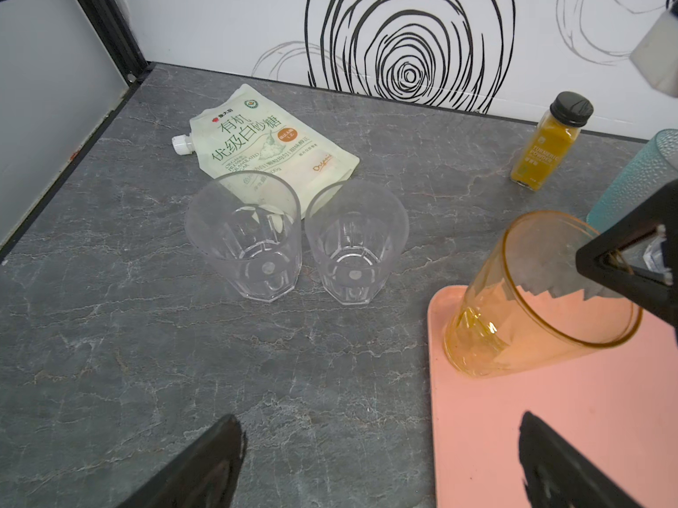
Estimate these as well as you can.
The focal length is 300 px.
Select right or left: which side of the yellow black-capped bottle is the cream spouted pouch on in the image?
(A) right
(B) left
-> B
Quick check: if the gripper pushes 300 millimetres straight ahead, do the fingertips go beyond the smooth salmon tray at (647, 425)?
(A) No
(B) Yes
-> B
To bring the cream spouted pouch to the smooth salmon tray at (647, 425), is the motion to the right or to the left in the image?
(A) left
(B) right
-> B
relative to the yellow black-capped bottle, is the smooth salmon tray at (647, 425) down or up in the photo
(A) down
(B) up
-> A
